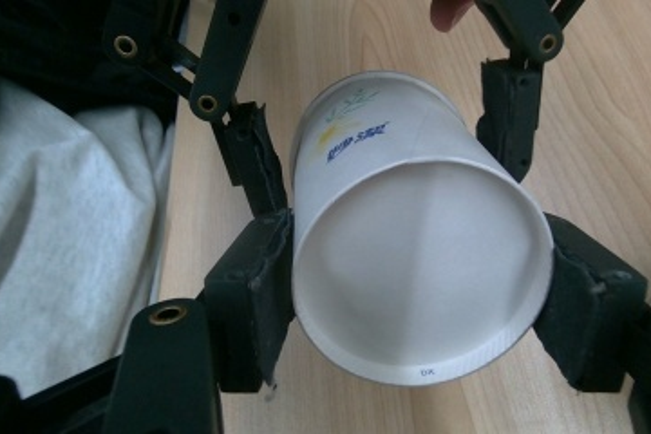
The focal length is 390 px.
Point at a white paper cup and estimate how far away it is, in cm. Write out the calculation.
Location: (420, 273)
Edge pixels: (295, 228), (547, 228)
Size in pixels = 547 - 295 = 252 px
True size ≈ 4.9 cm
Distance from the camera = focal length * true size / size in pixels = 390 * 4.9 / 252 = 7.6 cm
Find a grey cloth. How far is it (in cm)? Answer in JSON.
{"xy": [80, 167], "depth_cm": 20.9}
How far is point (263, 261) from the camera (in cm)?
7.3
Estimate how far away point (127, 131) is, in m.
0.256
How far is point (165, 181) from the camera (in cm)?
24.2
